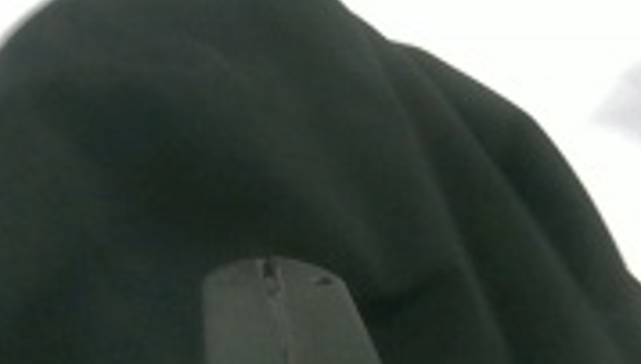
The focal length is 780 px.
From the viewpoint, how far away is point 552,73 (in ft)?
1.104

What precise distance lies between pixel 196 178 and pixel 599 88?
0.229 meters

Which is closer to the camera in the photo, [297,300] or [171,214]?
[297,300]

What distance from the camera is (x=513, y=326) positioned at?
19.9 cm

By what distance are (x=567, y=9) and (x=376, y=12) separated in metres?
0.107

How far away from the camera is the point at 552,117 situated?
12.58 inches

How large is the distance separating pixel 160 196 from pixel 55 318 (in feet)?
0.116

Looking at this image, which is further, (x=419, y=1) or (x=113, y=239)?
(x=419, y=1)

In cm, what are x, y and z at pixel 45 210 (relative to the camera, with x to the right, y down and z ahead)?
(-5.6, 0.6, 15.4)

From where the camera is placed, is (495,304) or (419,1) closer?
(495,304)

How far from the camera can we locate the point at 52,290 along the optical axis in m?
0.144

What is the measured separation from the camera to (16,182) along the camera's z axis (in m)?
0.156

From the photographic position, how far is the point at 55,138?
0.162m

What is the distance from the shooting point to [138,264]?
15.6 centimetres

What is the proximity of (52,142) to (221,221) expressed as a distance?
0.040 metres

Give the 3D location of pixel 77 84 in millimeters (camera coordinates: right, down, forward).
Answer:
(-52, -21, 166)

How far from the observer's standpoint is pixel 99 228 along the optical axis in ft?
0.512

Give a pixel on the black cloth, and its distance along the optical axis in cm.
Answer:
(149, 171), 16.4 cm
